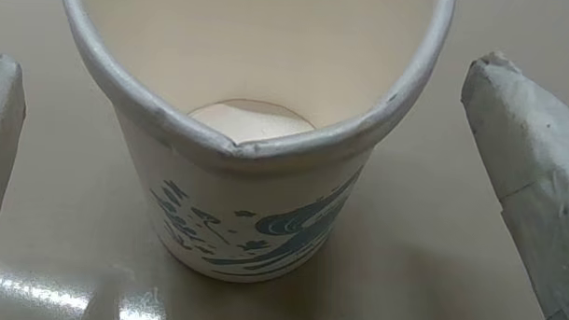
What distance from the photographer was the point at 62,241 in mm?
166

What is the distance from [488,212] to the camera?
0.594ft

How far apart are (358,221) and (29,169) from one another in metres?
0.10

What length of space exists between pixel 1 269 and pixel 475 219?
0.434 feet

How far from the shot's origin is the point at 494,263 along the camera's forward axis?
17.3 cm

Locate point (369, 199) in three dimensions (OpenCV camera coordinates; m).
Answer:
(0.024, 0.011, 0.180)

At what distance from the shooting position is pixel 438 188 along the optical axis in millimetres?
184

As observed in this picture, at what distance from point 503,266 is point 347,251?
4.1 centimetres

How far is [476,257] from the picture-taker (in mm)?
173

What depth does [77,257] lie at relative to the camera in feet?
0.54

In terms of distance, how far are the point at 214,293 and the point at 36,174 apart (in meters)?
0.07

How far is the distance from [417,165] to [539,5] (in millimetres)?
89

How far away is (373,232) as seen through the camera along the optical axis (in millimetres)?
174

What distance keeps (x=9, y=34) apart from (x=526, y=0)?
0.619 ft

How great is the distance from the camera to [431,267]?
17.0cm

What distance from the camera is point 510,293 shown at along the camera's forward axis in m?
0.17

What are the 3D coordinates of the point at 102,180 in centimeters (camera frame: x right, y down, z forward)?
(-5.5, 0.6, 17.7)

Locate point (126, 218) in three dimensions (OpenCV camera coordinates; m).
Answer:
(-0.045, 0.017, 0.171)
